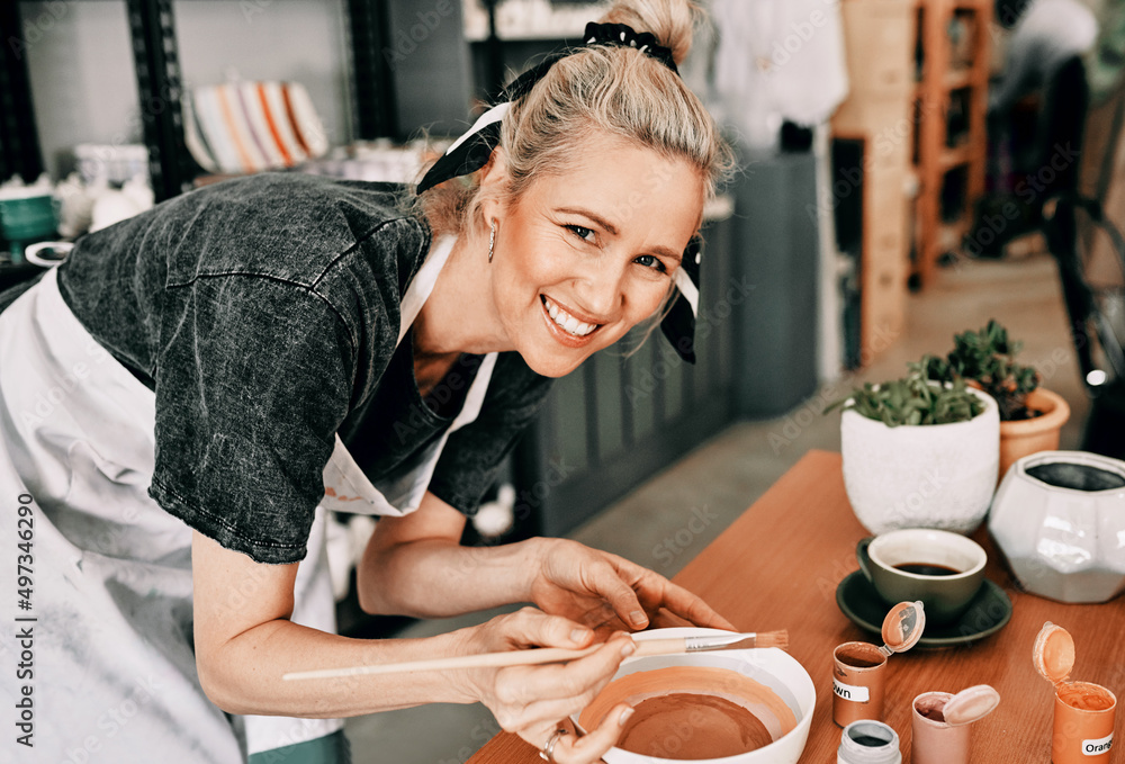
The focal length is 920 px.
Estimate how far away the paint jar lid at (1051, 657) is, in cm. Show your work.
Opposite edges: (1052, 623), (1052, 684)
True size ≈ 5.4 cm
Apparent size = 684 - 623 = 61 px
Distance = focal length · true size / apparent size = 920 · 5.4 / 61 = 81.4 cm
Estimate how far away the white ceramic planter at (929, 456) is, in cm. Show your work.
Opposite edges: (842, 460), (998, 460)
True size ≈ 18.1 cm
Apparent size = 998 - 842 = 156 px
Distance = focal length · true size / apparent size = 920 · 18.1 / 156 = 106.7 cm
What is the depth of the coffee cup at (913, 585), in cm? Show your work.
Opposite edges: (858, 562), (986, 562)
True size ≈ 13.5 cm
Apparent size = 986 - 858 = 128 px
Distance = focal length · true size / apparent size = 920 · 13.5 / 128 = 97.0 cm
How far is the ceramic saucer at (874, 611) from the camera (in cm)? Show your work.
Opposite edges: (836, 602), (1012, 613)
True size ≈ 18.2 cm
Apparent size = √((1012 - 836)² + (613 - 602)²) = 176 px
Distance = focal length · true size / apparent size = 920 · 18.2 / 176 = 95.1 cm
